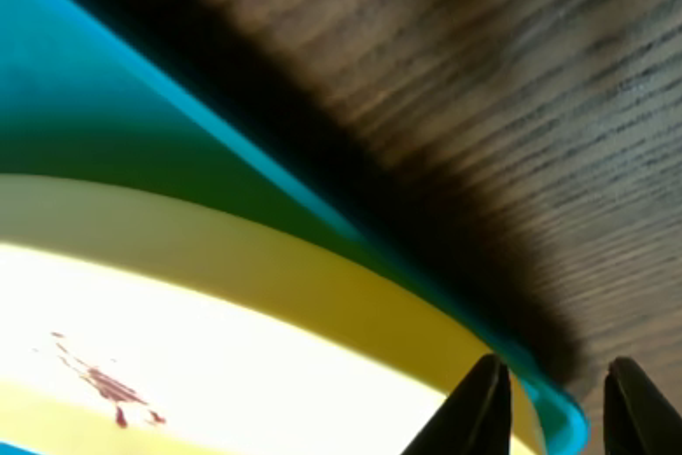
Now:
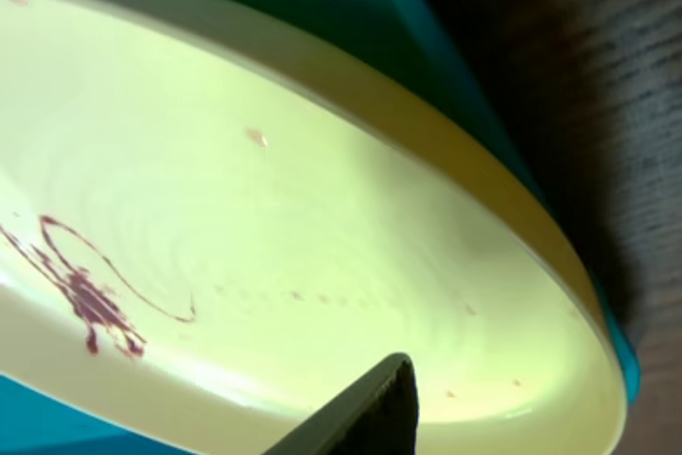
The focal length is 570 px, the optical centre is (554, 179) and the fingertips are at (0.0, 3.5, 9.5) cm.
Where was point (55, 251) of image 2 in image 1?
[68, 354]
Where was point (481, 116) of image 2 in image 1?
[371, 246]
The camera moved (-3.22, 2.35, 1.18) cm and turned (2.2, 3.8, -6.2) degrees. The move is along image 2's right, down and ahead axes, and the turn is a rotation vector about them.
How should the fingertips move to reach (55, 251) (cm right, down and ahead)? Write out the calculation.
Match in image 1: (68, 354)
Lens distortion: small
Without the rotation = (68, 354) rotated by (-2.2, -3.8, 6.2) degrees = (-26, 330)
Shift in x = -26 − 55 = -81 px
Pixels from centre = -26 − 554 = -580 px
Depth = (focal length × move right − pixels from centre × move ahead) ÷ shift = (570 × (-3.22) − (-580) × 1.18) ÷ (-81) = (-1835.4 − (-684.4)) ÷ (-81) = -1151 ÷ (-81) = 14.2 cm
Right of the camera ≈ -12.6 cm
Down from the camera ≈ 1.8 cm
From the fingertips = (right, down, depth) − fingertips = (-12.6, 1.8, 14.2) − (0.0, 3.5, 9.5) = (-12.6, -1.7, 4.7) cm
Would closing now pinch that exact spot? no
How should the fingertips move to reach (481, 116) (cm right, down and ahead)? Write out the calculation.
Match in image 1: (371, 246)
Lens distortion: small
Without the rotation = (371, 246) rotated by (-2.2, -3.8, 6.2) degrees = (320, 247)
Shift in x = 320 − 481 = -161 px
Pixels from centre = 320 − 554 = -234 px
Depth = (focal length × move right − pixels from centre × move ahead) ÷ shift = (570 × (-3.22) − (-234) × 1.18) ÷ (-161) = (-1835.4 − (-276.12)) ÷ (-161) = -1559.28 ÷ (-161) = 9.7 cm
Right of the camera = (x − centre x) × depth ÷ focal length = (481 − 554) × 9.7 ÷ 570 = -1.2 cm
Down from the camera = (y − centre y) × depth ÷ focal length = (116 − 179) × 9.7 ÷ 570 = -1.1 cm
From the fingertips = (right, down, depth) − fingertips = (-1.2, -1.1, 9.7) − (0.0, 3.5, 9.5) = (-1.2, -4.6, 0.2) cm
Would closing now pinch that exact spot? no
